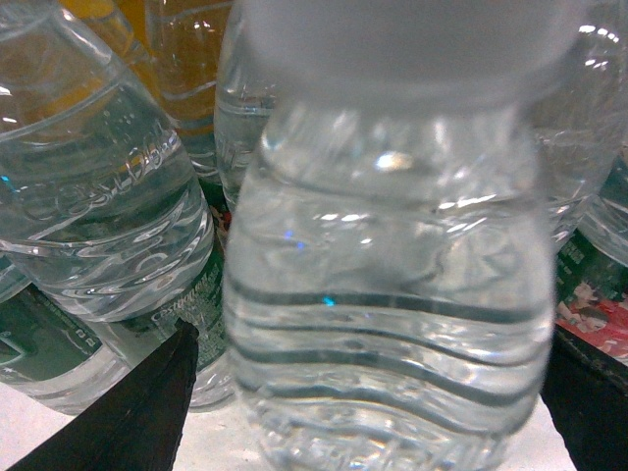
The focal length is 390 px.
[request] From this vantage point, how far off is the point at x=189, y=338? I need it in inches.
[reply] It's roughly 3.7 inches from the lens.
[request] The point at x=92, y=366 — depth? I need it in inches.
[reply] It's 6.9 inches away.
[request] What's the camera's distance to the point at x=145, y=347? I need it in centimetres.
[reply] That's 14.0 centimetres.
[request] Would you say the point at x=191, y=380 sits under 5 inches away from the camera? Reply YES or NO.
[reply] YES
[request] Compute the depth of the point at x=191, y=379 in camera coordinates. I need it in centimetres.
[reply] 9.6 centimetres.
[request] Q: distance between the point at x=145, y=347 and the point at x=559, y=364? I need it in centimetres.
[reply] I'd say 12.8 centimetres.
